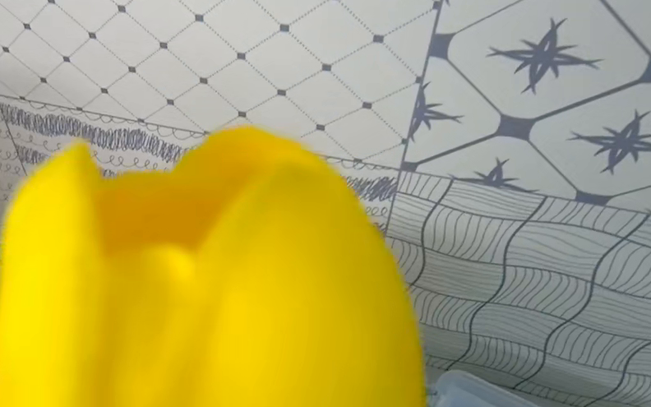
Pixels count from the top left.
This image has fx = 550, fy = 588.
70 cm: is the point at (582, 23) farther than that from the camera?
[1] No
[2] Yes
1
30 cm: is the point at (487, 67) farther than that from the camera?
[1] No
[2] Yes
2
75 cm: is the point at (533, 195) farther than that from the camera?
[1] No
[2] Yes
1
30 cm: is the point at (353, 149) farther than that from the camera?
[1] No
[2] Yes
2
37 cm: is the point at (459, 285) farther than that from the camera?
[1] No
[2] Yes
2
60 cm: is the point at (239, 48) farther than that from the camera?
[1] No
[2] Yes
1
